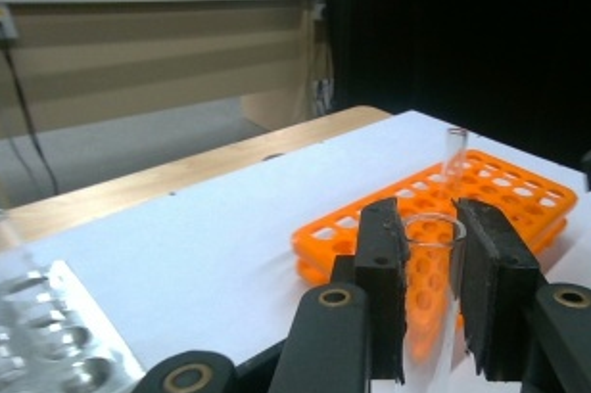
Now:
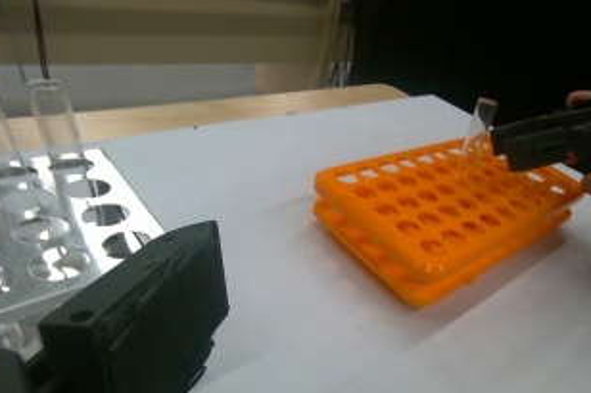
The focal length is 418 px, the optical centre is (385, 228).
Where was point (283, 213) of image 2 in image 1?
[267, 275]
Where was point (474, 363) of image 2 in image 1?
out of view
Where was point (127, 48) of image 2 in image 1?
[111, 104]
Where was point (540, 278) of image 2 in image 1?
hidden
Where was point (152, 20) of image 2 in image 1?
[130, 72]
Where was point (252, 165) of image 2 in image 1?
[232, 226]
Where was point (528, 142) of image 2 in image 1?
moved
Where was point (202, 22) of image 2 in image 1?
[179, 65]
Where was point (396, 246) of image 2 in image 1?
hidden
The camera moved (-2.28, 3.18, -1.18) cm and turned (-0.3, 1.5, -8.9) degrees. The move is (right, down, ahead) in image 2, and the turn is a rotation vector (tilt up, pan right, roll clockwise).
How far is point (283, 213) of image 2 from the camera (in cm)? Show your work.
Match in image 1: (267, 275)
Lens distortion: small
With the camera's turn undone = (267, 275) rotated by (0.3, -1.5, 8.9) degrees = (249, 253)
Shift in y = 253 - 213 = 40 px
Pixels from centre = 253 - 228 = 25 px
Depth = (focal length * move down - pixels from centre * move ahead) / shift = (418 * 3.18 - 25 * (-1.18)) / 40 = (1329.24 - (-29.5)) / 40 = 1358.74 / 40 = 34.0 cm
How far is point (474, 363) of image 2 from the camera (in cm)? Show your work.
Match in image 1: out of view, so can't triangulate
Depth by eye: about 26.3 cm
